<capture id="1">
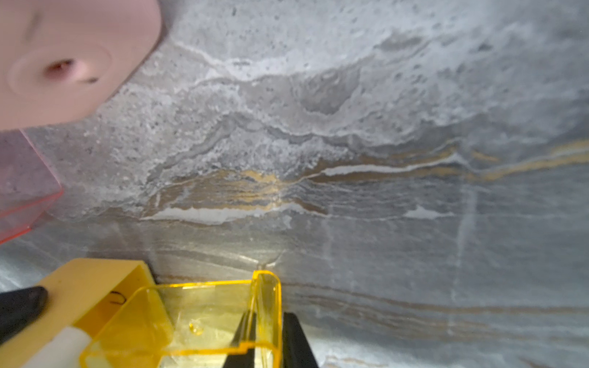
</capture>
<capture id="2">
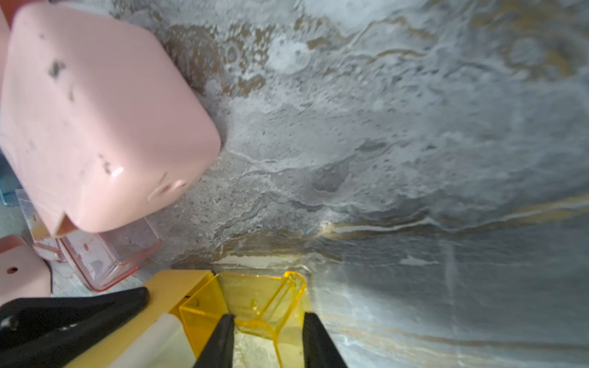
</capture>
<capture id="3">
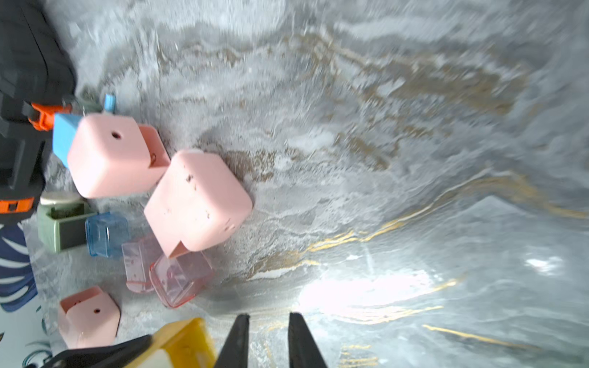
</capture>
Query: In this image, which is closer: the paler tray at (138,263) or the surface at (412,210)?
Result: the surface at (412,210)
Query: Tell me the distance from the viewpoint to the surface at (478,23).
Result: 149 mm
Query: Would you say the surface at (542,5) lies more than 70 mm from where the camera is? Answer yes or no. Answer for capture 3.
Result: yes
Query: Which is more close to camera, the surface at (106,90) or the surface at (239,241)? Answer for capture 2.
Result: the surface at (106,90)
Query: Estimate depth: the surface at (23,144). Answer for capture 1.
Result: 101 mm
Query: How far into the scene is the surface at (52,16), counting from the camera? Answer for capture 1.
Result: 42 mm
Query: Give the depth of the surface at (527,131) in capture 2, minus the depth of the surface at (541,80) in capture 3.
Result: -63 mm
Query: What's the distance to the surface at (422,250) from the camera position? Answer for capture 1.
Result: 81 mm
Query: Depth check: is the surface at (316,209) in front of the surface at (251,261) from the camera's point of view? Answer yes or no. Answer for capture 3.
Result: yes
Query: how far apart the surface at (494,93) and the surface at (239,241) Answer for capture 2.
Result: 116 mm
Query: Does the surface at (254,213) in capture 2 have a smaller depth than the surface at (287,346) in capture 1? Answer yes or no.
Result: no
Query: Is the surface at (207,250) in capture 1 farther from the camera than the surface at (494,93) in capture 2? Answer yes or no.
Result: yes
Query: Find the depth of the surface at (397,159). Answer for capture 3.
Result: 171 mm
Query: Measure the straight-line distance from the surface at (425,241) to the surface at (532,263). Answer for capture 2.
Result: 29 mm
